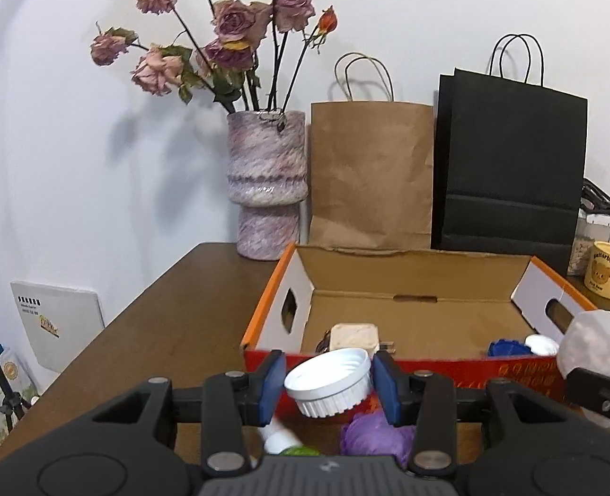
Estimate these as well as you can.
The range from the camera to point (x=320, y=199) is 24 in.
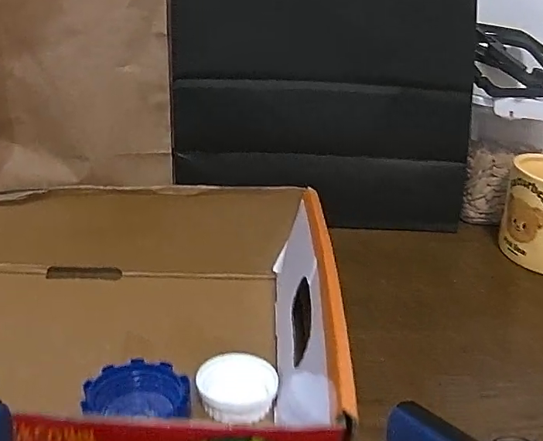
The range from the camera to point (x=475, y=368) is 13 in.
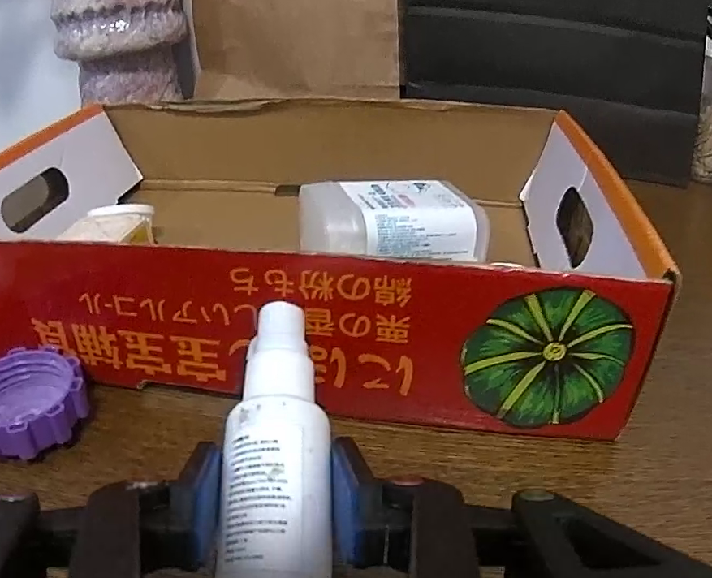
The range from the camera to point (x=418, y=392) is 8 in.
